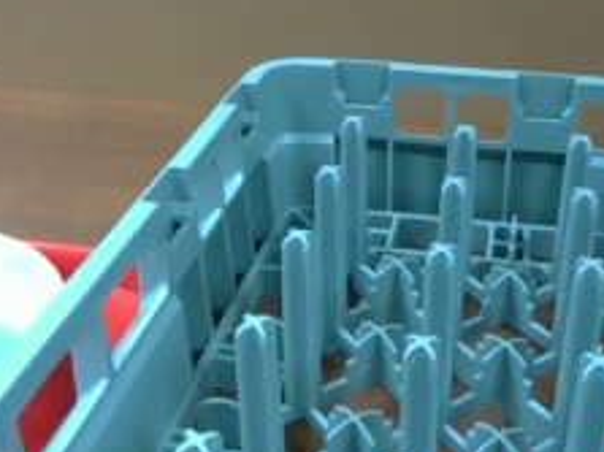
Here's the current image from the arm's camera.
camera depth of the spot at (36, 244): 481 millimetres
the spot at (90, 128) depth: 639 millimetres
foreground pick, the spot at (109, 445) vs the spot at (204, 66): The spot at (109, 445)
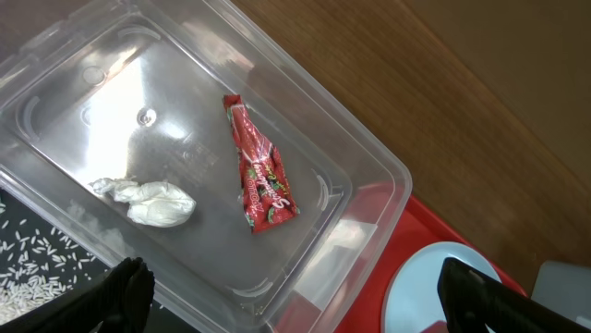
camera depth of the spot at (90, 237): 175 millimetres
the spot at (379, 102) depth: 381 millimetres
foreground pick, the spot at (368, 117) vs the spot at (137, 228): The spot at (137, 228)
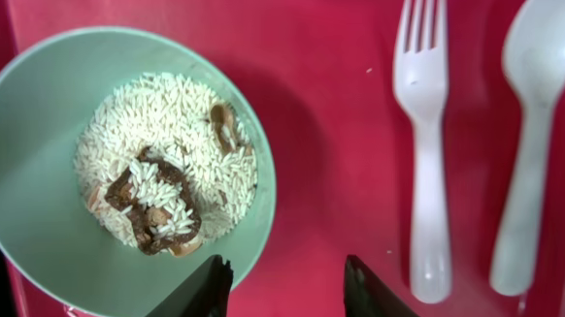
camera depth of the spot at (313, 257): 175 millimetres
the spot at (539, 266) depth: 166 millimetres
